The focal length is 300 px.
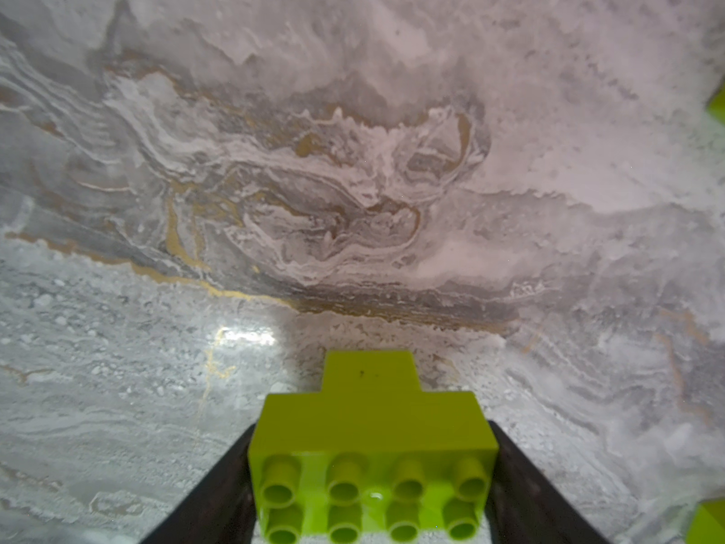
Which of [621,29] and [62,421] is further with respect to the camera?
[62,421]

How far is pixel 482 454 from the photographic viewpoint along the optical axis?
0.079 meters

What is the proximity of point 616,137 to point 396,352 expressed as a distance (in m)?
0.093

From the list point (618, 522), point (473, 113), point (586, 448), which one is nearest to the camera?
point (473, 113)

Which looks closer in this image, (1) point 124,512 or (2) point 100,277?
(2) point 100,277

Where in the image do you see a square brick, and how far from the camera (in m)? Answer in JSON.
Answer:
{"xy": [369, 372], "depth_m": 0.103}

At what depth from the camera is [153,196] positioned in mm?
90

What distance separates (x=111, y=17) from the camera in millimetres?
75

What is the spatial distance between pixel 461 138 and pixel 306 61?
0.154 feet

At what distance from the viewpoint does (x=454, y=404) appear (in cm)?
9.0

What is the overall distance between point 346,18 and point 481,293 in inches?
3.41

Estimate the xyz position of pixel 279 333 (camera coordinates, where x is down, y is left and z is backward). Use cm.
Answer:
(2.0, 2.9, -10.9)

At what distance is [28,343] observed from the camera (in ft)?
0.349

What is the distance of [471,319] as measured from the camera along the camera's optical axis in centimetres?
11.0

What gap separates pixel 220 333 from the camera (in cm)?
10.8

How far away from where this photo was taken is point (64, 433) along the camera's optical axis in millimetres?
122

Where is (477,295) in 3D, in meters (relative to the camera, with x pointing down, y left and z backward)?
(0.008, -0.041, -0.107)
